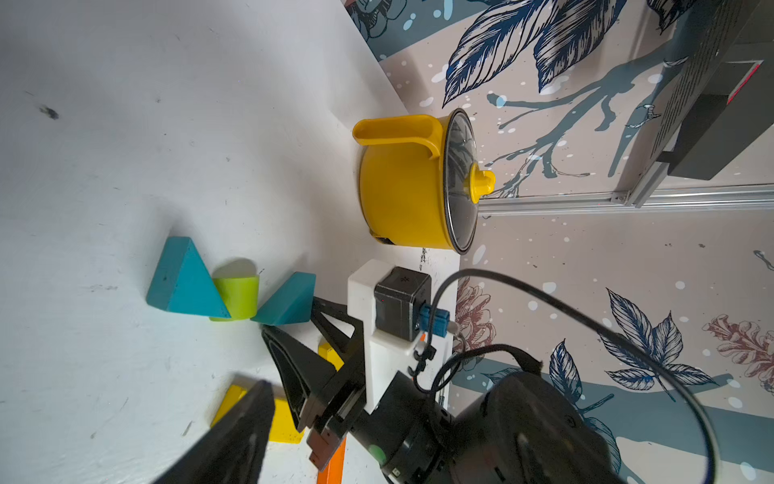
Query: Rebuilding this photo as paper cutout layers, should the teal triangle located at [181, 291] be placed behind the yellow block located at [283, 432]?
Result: no
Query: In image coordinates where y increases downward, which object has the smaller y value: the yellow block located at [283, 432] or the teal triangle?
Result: the teal triangle
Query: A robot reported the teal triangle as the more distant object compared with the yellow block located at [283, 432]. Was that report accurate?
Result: no
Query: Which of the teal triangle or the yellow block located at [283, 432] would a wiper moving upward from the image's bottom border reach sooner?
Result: the yellow block
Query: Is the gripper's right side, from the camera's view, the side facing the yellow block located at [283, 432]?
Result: no
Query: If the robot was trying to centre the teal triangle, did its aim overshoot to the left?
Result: no
